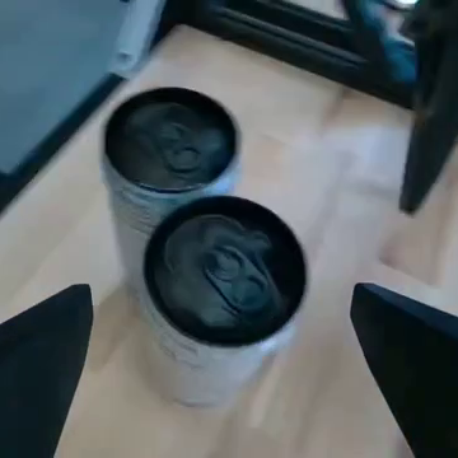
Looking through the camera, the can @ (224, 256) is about 14.1 centimeters away.
